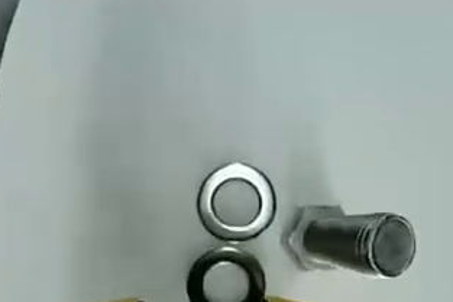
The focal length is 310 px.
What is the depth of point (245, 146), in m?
0.146
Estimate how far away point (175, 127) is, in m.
0.150
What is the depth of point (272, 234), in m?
0.137
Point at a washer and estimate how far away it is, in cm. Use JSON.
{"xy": [235, 172], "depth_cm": 14.2}
